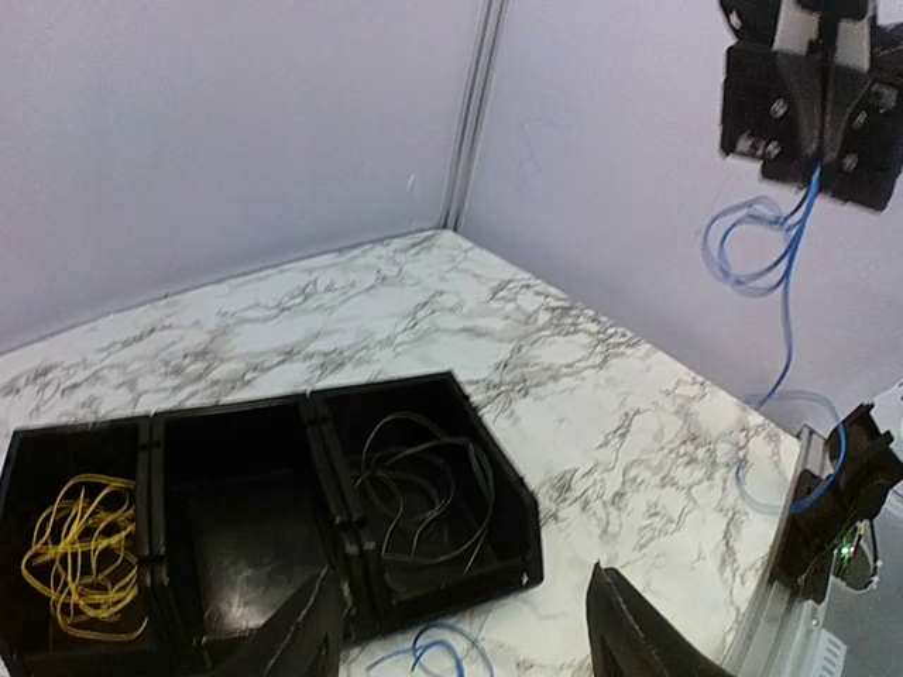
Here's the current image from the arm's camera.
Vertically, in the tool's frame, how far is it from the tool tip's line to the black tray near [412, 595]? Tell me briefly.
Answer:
About 6 in down.
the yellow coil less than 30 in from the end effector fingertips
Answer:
yep
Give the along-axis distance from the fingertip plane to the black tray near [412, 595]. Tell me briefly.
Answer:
Roughly 4 in.
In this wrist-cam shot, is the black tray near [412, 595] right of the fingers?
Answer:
nope
